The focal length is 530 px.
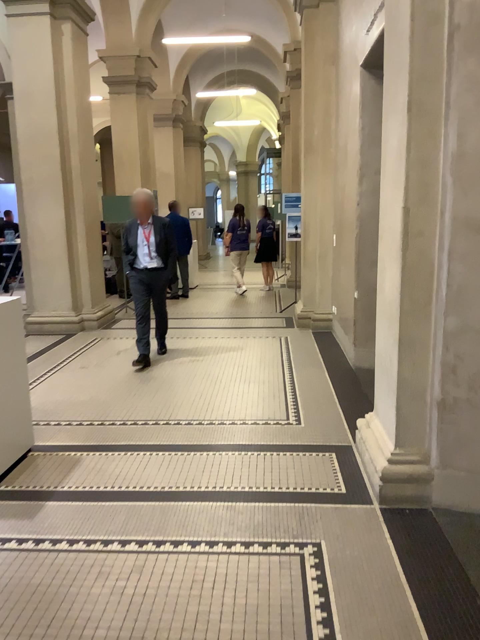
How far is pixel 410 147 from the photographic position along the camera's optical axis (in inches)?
96.7

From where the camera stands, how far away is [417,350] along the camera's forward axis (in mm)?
2629

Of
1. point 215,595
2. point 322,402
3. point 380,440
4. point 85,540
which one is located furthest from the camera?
point 322,402

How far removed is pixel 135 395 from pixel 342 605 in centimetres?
278

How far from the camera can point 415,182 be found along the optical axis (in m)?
2.49

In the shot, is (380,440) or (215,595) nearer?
(215,595)

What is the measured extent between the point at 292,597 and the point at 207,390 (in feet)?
8.50

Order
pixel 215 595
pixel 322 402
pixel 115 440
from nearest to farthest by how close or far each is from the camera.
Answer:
pixel 215 595 → pixel 115 440 → pixel 322 402

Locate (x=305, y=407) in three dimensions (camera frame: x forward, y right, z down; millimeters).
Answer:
(4070, 504, 722)

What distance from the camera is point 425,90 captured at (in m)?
2.43

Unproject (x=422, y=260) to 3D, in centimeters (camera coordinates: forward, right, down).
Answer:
(256, 88, -25)

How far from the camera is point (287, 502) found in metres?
2.73

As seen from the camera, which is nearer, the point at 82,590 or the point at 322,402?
the point at 82,590

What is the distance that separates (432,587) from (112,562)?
1313 millimetres

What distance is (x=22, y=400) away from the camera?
127 inches

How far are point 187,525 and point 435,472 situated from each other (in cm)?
126

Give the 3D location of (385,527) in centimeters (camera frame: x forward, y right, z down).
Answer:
(249, 68, 100)

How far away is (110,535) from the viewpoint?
97.1 inches

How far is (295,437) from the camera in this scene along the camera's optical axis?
11.6 feet

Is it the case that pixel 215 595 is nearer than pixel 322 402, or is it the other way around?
pixel 215 595

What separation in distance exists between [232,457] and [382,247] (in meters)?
1.55

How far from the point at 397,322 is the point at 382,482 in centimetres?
83

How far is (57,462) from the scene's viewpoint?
3199 mm
